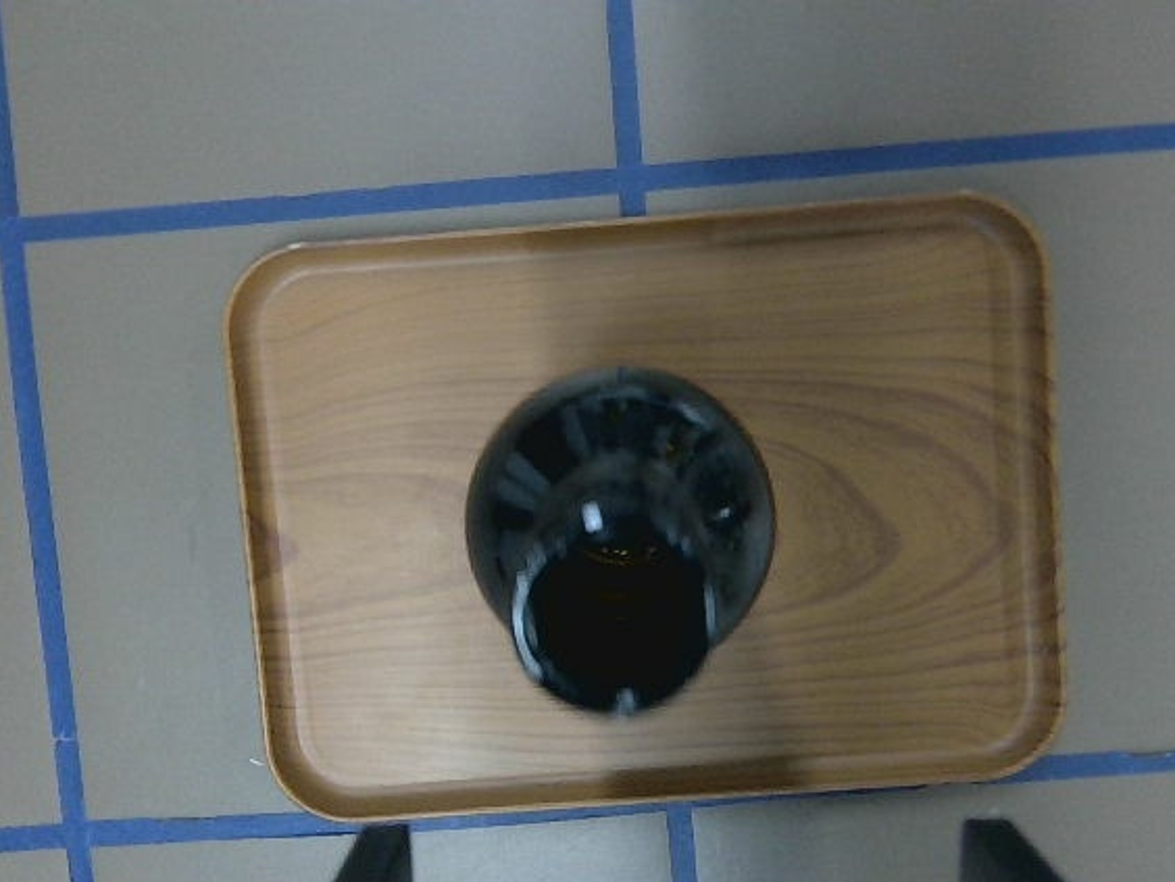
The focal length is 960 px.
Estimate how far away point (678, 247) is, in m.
0.369
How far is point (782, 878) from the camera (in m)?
0.387
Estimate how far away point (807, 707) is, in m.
0.381
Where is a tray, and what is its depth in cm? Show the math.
Pixel: (871, 334)
Endpoints: (246, 542), (1052, 480)
Apparent size = √((1052 - 246)² + (542 - 480)²) = 808 px
Real size ≈ 31.5 cm
Distance = focal length · real size / apparent size = 960 · 31.5 / 808 = 37.4 cm
